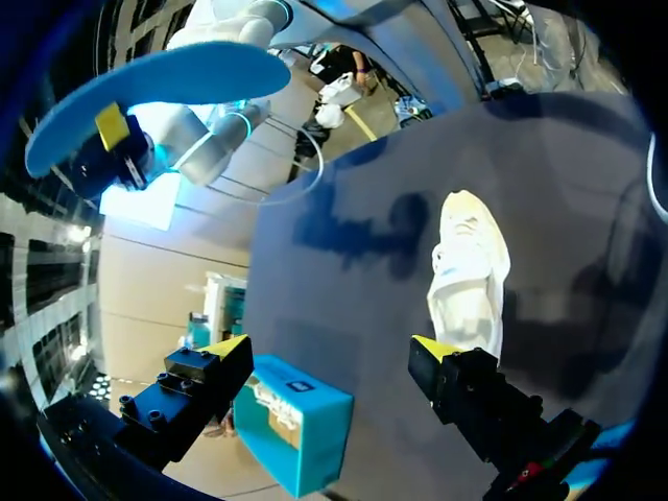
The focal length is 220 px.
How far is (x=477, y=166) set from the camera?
0.32 m

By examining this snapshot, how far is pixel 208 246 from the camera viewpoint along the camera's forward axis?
1.94 meters

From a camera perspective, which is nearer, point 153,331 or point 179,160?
point 179,160

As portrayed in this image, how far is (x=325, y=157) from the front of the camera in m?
2.16

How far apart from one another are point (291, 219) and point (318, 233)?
0.18m

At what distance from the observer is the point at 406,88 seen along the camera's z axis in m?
0.66

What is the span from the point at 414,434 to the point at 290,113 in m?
2.90

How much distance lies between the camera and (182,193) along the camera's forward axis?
1.64 metres

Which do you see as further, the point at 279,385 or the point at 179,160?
the point at 279,385

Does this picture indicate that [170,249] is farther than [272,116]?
No

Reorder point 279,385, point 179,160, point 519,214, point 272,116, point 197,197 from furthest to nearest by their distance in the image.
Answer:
point 272,116, point 197,197, point 279,385, point 179,160, point 519,214

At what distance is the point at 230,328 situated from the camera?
1659 millimetres

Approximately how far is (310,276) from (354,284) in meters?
0.16

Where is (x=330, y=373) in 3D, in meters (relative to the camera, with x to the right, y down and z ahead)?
(-0.004, 0.285, 0.483)

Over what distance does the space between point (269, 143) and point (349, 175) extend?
2.01 m

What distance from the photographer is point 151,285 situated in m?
1.60

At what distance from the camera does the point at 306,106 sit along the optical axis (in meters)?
2.36

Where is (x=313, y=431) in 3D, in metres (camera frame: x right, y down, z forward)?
(-0.036, 0.345, 0.331)

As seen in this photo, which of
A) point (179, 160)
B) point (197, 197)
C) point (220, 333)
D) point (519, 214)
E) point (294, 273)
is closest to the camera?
point (519, 214)

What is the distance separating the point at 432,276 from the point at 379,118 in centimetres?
185.5

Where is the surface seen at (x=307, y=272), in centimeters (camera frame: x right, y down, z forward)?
(-7.0, 4.9, 63.1)

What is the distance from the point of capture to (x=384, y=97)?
1.69 meters

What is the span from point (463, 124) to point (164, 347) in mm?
2815
